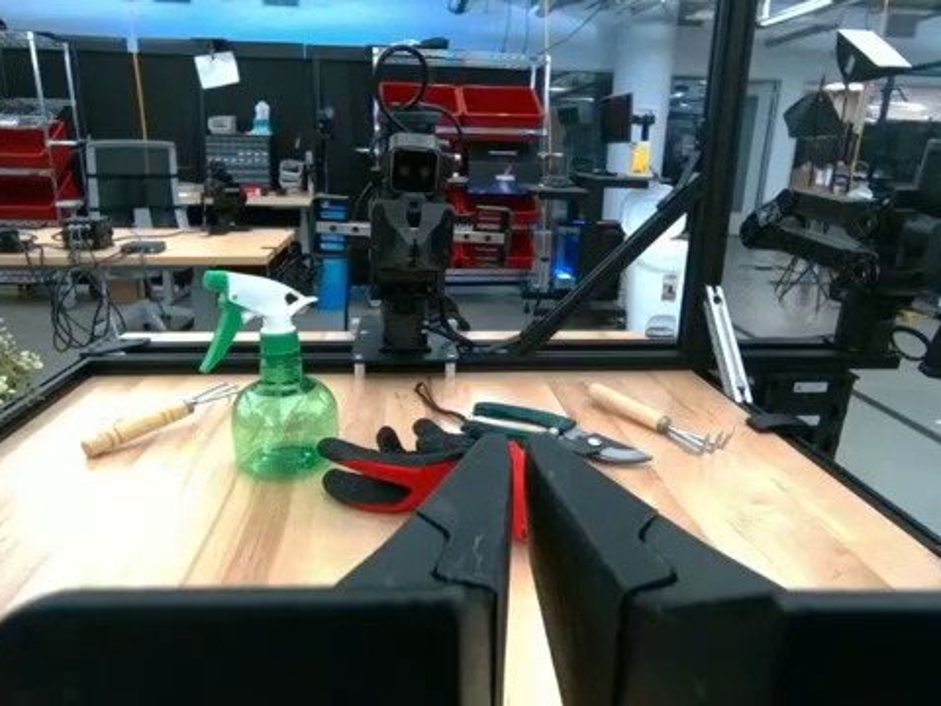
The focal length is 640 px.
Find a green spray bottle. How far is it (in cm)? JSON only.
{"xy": [285, 414], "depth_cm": 50.1}
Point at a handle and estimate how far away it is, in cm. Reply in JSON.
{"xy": [132, 428], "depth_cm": 55.8}
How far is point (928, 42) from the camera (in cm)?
475.6
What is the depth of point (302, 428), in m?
0.504
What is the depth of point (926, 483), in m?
2.348
